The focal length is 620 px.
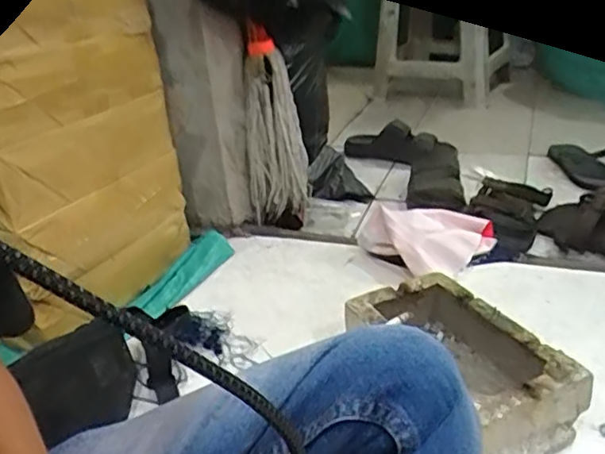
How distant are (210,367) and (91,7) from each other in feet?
2.09

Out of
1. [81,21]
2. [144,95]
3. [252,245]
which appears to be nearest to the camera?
[81,21]

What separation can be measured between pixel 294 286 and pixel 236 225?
18.5 centimetres

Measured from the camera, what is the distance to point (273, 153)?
1002 mm

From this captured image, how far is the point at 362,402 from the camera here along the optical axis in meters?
0.31

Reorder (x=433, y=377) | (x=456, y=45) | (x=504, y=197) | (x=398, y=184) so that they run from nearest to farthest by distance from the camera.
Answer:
(x=433, y=377) → (x=504, y=197) → (x=398, y=184) → (x=456, y=45)

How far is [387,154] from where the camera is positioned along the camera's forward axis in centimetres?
149.1

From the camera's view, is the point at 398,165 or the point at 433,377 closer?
the point at 433,377

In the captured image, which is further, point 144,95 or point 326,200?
point 326,200

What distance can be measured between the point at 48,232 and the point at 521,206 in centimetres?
81.6

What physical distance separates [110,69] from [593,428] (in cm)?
65.3

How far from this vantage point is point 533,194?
123.5 centimetres

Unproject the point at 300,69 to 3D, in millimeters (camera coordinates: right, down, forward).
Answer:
(-4, -298, 1176)

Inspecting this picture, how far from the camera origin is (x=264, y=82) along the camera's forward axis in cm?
95.5

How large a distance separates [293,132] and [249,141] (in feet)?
0.24

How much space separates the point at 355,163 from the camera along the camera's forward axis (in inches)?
52.46

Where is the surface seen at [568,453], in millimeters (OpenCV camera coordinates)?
(240, 204, 559)

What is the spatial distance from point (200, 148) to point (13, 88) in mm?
364

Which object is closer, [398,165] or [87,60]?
[87,60]

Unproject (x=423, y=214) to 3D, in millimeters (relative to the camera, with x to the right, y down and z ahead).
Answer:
(185, -19, 948)

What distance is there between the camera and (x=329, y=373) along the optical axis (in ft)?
1.07

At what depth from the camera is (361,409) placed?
307 millimetres

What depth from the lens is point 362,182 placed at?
1347mm
